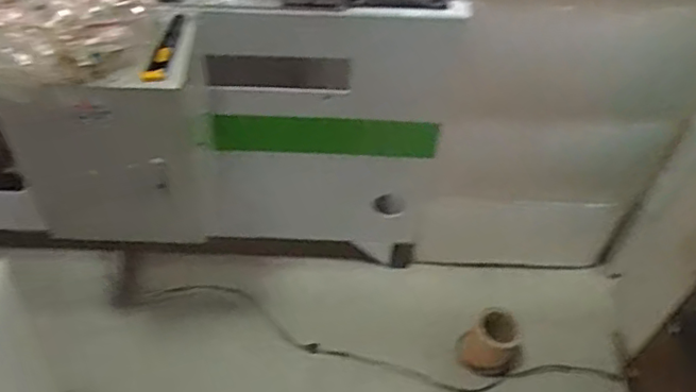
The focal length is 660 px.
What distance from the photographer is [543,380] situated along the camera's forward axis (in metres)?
1.434

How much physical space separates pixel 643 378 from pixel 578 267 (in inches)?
16.33

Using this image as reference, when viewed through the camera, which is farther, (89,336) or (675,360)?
(89,336)

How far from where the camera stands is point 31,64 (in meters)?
0.840

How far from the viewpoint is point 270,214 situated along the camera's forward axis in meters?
1.499

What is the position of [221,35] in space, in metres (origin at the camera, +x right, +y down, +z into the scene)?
(-0.221, -0.280, 1.137)

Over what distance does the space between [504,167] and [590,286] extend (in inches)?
15.67

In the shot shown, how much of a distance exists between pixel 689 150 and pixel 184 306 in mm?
1141

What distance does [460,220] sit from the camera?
1.541m

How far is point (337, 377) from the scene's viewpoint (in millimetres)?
1447

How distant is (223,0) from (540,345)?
1.089 m

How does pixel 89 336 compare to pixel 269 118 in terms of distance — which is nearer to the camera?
pixel 269 118

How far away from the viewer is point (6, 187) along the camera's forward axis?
1449 millimetres

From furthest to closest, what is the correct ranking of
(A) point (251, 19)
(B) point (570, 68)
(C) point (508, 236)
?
(C) point (508, 236)
(B) point (570, 68)
(A) point (251, 19)

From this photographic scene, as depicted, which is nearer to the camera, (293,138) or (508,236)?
(293,138)

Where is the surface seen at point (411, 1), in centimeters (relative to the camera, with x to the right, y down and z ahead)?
(10.6, -32.7, 111.9)

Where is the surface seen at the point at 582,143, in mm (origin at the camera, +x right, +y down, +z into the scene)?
(489, -108, 1410)

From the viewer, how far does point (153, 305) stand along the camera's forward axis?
1519 mm

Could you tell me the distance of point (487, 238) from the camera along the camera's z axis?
1.583 metres

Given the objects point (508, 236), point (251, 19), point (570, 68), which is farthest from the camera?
point (508, 236)

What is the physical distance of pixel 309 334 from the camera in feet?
4.944

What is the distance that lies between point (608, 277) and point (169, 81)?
1118 millimetres

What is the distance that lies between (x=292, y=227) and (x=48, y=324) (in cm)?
59.4
